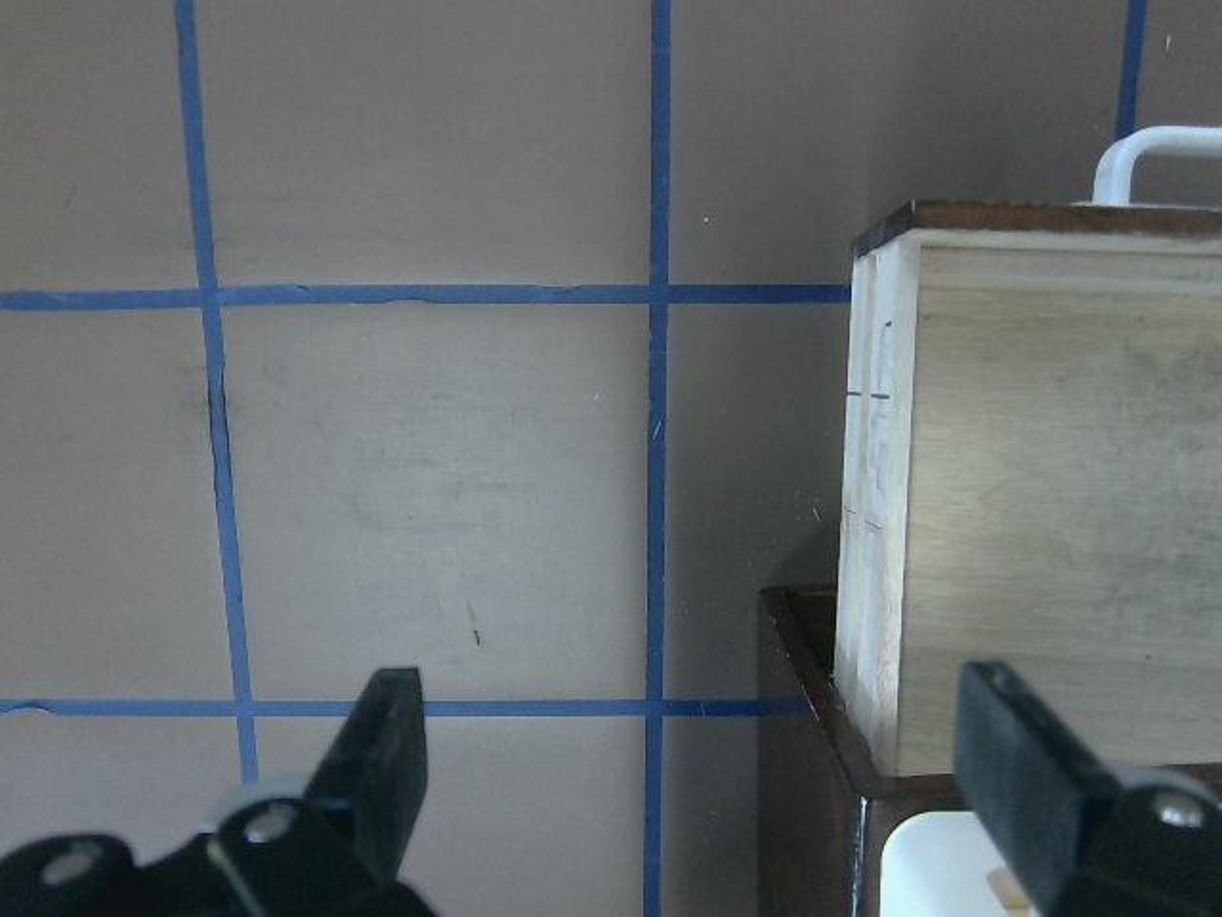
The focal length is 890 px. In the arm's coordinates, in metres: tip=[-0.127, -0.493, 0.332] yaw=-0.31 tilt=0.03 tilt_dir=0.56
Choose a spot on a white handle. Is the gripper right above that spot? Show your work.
White handle: at (1173, 142)
Going straight down, the gripper lands at: (649, 416)
Gap right in the picture ≈ 0.189 m
Gap up in the picture ≈ 0.118 m
Picture right, in the arm's axes = (cos(yaw), sin(yaw)) = (cos(-0.31), sin(-0.31)) = (0.952, -0.305)
Picture up, in the arm's axes = (-sin(yaw), cos(yaw)) = (0.305, 0.952)
Move = gap right · picture right + gap up · picture up = 0.189 · (0.952, -0.305) + 0.118 · (0.305, 0.952) = (0.216, 0.055) m
Target = tip + move = (-0.127, -0.493) + (0.216, 0.055) = (0.089, -0.438) m
Distance to move = √(0.216² + 0.055²) = 0.223 m
Lined up (within 0.02 m)? 0.223 ≥ 0.02, so no
